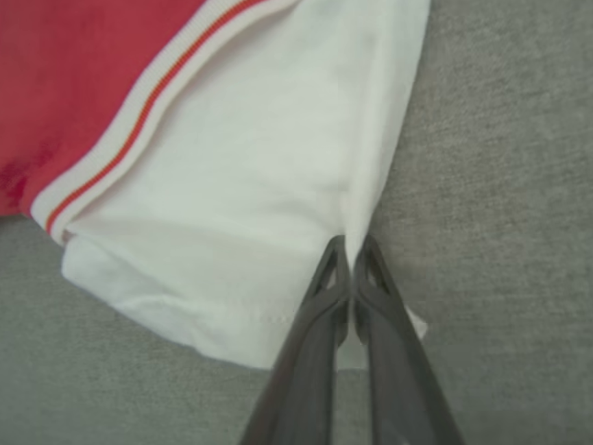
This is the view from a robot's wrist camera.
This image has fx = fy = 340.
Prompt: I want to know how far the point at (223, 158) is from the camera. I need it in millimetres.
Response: About 98 millimetres from the camera.

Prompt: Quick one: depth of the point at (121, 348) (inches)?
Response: Looks like 5.0 inches.

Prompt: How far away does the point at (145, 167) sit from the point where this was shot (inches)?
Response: The depth is 4.3 inches.

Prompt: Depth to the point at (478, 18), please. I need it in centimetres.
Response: Roughly 7.1 centimetres.

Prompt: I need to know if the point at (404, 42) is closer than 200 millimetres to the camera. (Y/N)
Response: Y.

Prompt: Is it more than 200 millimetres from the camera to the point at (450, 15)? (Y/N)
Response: N.

